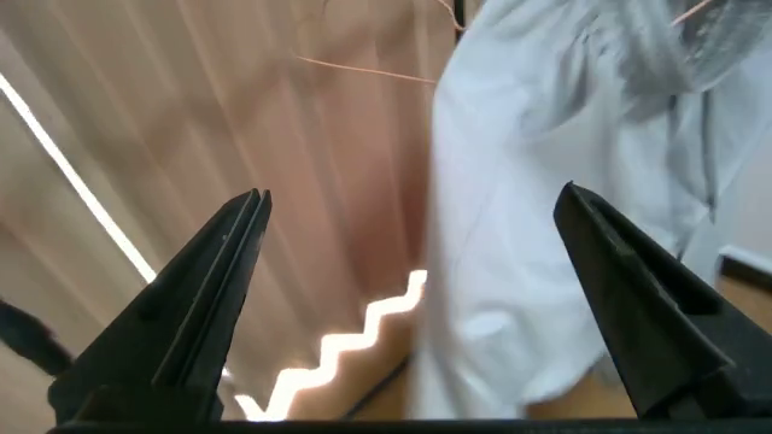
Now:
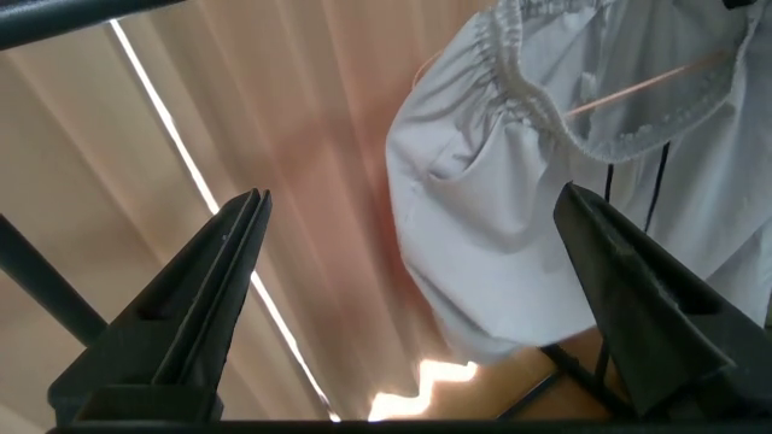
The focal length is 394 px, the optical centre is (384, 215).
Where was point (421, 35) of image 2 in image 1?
[263, 33]
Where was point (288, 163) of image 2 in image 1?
[151, 146]
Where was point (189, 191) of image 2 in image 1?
[52, 173]
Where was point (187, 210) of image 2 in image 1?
[51, 188]
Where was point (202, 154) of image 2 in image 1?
[61, 139]
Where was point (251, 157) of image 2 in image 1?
[113, 141]
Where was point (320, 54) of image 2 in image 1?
[169, 50]
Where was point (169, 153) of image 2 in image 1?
[26, 139]
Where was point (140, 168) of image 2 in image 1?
out of view
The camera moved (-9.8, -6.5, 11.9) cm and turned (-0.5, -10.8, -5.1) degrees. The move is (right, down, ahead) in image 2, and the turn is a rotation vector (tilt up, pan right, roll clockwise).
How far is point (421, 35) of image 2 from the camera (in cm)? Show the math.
Same point in image 1: (263, 33)
Lens distortion: small
Corrected for the turn = (263, 33) rotated by (0.5, 10.8, 5.1) degrees = (356, 29)
Parallax in x = 356 - 421 = -65 px
Pixels from centre = 356 - 384 = -28 px
Depth = (focal length × move right - pixels from centre × move ahead) / parallax = (394 × (-9.8) - (-28) × 11.9) / (-65) = (-3861.2 - (-333.2)) / (-65) = -3528 / (-65) = 54.3 cm
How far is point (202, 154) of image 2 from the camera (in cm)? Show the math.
Same point in image 1: (61, 139)
Lens distortion: small
Corrected for the turn = (61, 139) rotated by (0.5, 10.8, 5.1) degrees = (176, 123)
Parallax in y = 123 - 154 = -31 px
Pixels from centre = 123 - 215 = -92 px
Depth = (focal length × move down - pixels from centre × move ahead) / parallax = (394 × (-6.5) - (-92) × 11.9) / (-31) = (-2561 - (-1094.8)) / (-31) = -1466.2 / (-31) = 47.3 cm
